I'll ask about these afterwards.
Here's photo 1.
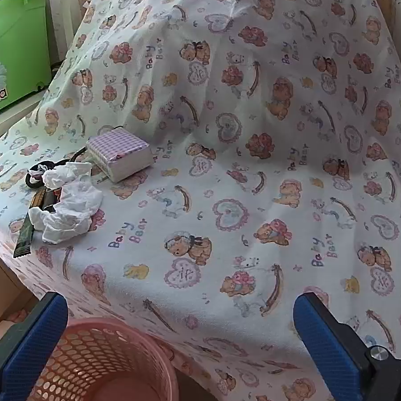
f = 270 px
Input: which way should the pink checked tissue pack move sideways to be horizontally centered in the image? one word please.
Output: Right
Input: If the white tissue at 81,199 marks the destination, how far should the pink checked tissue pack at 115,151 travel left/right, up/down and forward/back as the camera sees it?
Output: Left by 2.2 cm, down by 5.3 cm and back by 4.0 cm
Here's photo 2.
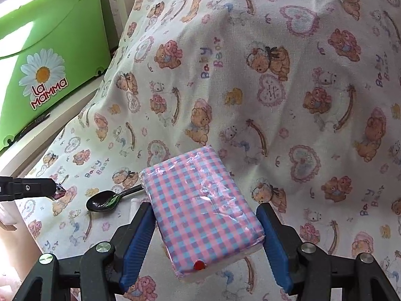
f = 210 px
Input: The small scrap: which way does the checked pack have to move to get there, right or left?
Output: Left
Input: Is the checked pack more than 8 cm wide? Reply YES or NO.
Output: NO
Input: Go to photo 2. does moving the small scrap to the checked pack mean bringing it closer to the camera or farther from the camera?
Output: Closer
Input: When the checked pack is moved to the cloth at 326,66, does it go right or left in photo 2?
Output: Right
